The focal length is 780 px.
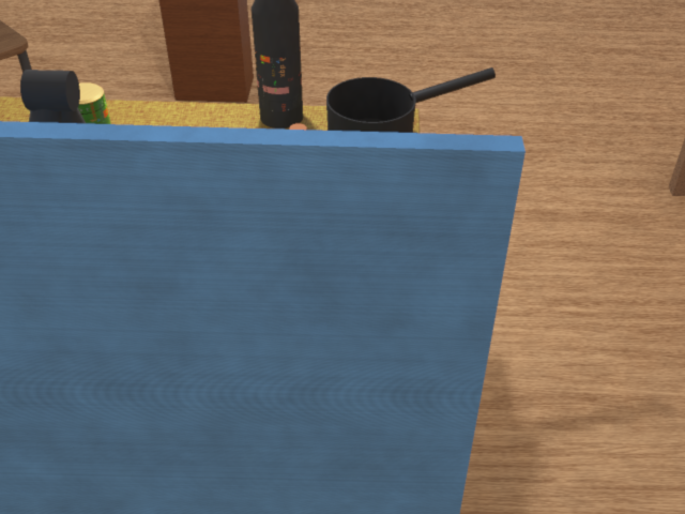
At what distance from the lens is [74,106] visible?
3.542ft

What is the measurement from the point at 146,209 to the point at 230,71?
239.6 centimetres

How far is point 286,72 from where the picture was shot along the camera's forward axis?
4.911ft

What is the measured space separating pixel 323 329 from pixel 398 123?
835 mm

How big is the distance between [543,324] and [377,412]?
4.766 feet

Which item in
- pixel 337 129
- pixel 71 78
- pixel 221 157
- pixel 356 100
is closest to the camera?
pixel 221 157

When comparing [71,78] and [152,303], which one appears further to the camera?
[71,78]

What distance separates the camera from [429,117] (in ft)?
9.505

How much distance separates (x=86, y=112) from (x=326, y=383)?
2.578 feet

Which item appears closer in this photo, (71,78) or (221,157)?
(221,157)

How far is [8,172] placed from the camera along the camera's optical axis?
1.878 feet

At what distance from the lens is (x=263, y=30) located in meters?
1.442

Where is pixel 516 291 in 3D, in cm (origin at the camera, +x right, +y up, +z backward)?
(49.3, -9.9, -219.7)

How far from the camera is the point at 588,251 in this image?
232.8 cm

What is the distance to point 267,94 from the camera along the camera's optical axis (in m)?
1.532

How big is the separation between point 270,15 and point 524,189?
1.373 metres

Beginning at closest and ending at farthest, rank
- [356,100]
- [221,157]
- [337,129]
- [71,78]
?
[221,157], [71,78], [337,129], [356,100]

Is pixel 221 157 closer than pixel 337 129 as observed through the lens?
Yes

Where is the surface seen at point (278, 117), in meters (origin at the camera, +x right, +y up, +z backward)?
(-0.126, 0.277, -1.558)

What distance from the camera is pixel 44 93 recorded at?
3.442 ft

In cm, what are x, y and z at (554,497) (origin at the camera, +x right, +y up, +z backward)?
(46.9, -53.1, -170.8)

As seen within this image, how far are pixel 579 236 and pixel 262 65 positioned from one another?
1285 millimetres

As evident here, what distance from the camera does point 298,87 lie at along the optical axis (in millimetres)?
1537
